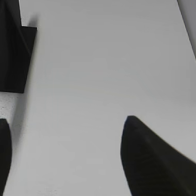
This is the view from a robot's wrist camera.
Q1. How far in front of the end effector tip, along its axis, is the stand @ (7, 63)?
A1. 0.289 metres

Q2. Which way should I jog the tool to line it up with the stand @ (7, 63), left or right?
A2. Left

